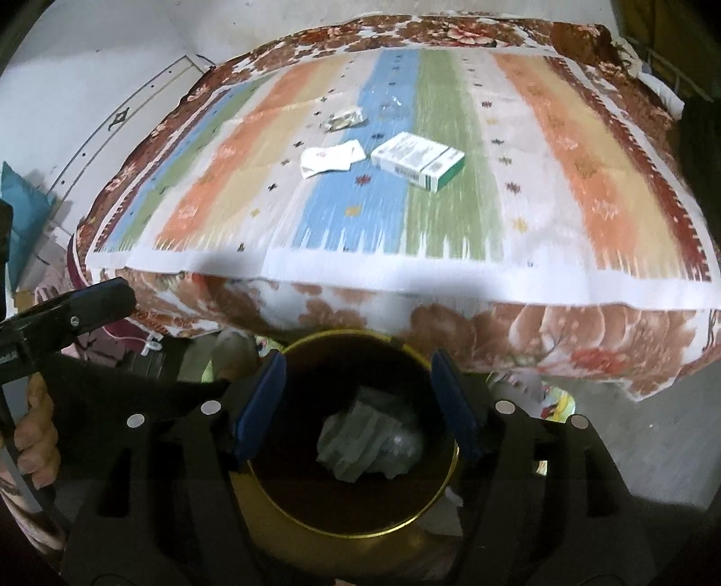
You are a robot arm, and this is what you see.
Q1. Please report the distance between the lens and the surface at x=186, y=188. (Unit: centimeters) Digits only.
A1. 47.3

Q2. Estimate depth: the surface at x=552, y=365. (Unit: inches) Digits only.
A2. 10.9

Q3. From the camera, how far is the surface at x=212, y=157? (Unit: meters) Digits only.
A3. 0.513

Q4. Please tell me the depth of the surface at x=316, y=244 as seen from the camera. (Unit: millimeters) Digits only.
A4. 300

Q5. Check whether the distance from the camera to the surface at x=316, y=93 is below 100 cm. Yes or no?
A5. yes

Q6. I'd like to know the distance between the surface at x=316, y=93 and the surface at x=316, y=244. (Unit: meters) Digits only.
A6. 0.492

